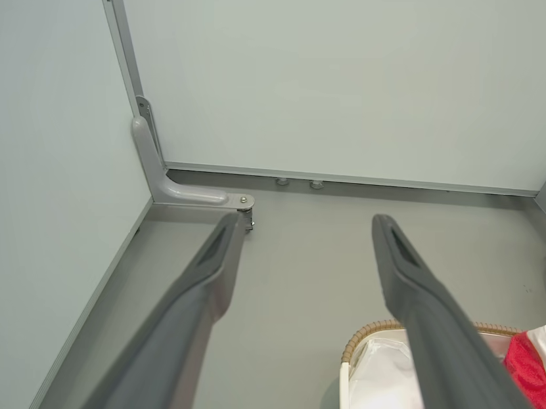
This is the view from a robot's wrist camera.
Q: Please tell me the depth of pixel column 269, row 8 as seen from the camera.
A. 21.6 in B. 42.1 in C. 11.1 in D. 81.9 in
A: A
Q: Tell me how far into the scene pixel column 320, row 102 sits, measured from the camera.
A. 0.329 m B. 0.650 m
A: B
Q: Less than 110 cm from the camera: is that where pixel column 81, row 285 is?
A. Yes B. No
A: A
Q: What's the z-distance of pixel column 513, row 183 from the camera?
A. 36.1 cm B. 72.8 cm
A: B
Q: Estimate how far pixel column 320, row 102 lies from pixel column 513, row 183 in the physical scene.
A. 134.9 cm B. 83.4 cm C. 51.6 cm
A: C
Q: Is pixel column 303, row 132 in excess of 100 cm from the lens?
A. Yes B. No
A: B
